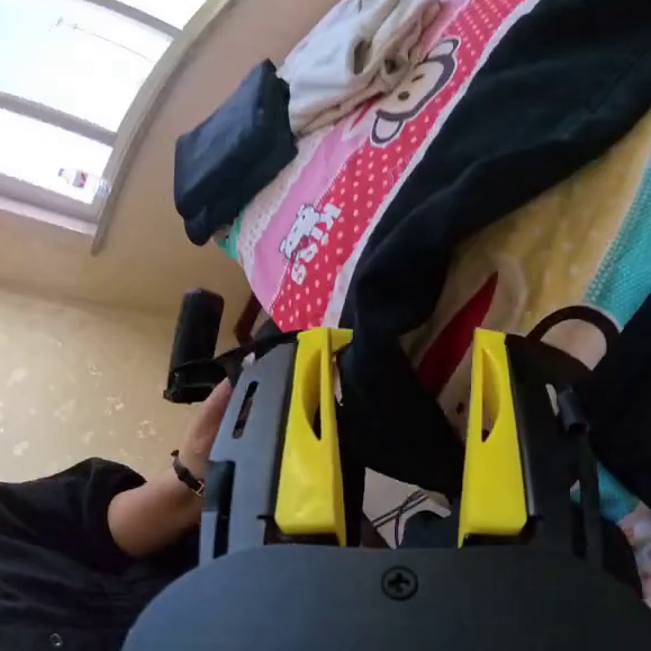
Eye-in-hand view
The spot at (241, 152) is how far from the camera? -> 19.9 inches
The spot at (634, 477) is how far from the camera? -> 4.2 inches
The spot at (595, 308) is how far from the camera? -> 6.0 inches
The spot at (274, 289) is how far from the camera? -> 17.3 inches
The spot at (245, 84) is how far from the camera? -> 23.6 inches
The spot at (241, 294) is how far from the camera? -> 61.5 inches
